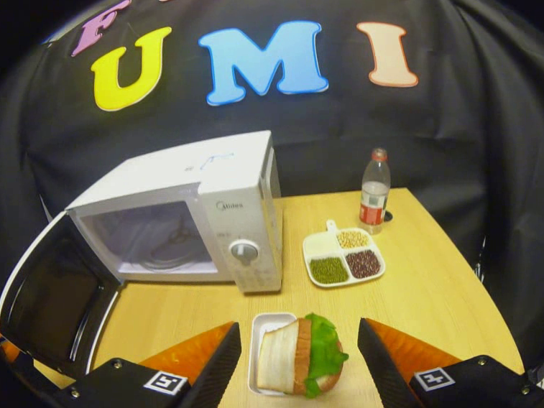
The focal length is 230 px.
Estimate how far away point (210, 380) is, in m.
0.079
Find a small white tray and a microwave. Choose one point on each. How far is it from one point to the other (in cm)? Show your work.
Small white tray: pixel (321, 246), depth ≈ 50.0 cm
Microwave: pixel (194, 184), depth ≈ 28.9 cm
Offset in the image plane ≈ 22.7 cm
Depth offset = 50.0 − 28.9 = 21.1 cm
Distance = √(offset in the image plane² + depth offset²) = √(22.7² + 21.1²) = 31.0 cm
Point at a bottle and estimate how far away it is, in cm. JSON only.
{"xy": [376, 178], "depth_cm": 44.7}
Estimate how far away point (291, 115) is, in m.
0.580
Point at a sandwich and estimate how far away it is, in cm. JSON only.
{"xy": [309, 349], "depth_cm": 21.1}
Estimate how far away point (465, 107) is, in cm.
51.0
